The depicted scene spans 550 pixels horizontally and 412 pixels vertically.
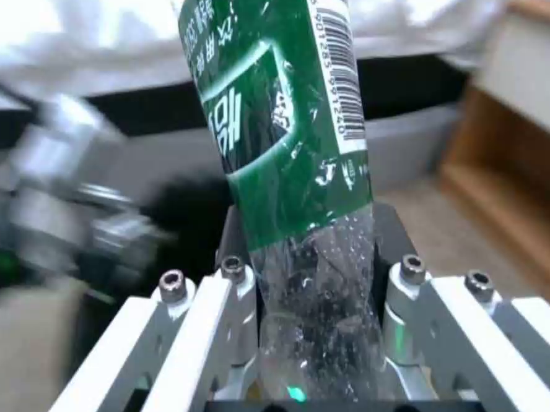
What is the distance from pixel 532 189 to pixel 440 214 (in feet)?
0.979

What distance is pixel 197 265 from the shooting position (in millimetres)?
311

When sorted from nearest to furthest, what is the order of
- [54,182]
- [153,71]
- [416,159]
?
[54,182]
[153,71]
[416,159]

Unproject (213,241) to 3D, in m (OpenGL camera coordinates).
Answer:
(-0.065, -0.028, -0.319)

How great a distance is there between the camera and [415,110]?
2.853 feet

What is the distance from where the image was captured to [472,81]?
833 millimetres

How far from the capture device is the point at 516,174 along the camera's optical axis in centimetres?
94.6

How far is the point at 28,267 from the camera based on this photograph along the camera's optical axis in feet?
0.710

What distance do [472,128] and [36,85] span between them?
42.03 inches

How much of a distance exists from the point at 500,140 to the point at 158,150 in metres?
1.037

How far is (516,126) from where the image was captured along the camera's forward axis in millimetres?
959

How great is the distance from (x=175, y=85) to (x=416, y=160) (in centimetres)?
71.9

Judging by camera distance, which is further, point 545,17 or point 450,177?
point 450,177

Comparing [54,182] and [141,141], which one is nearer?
[54,182]

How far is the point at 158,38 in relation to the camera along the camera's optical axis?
0.497 metres

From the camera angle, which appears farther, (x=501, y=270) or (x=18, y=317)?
(x=501, y=270)

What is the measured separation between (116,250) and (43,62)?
376mm

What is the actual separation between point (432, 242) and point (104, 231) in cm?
81.1

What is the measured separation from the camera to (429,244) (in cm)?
81.2

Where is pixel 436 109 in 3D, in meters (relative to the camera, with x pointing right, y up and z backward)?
(0.487, 0.218, -0.898)

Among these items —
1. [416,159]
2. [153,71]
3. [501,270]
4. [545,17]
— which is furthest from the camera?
[416,159]

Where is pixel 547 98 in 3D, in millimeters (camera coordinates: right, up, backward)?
(616, 183, -670)

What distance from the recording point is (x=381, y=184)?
0.894 m
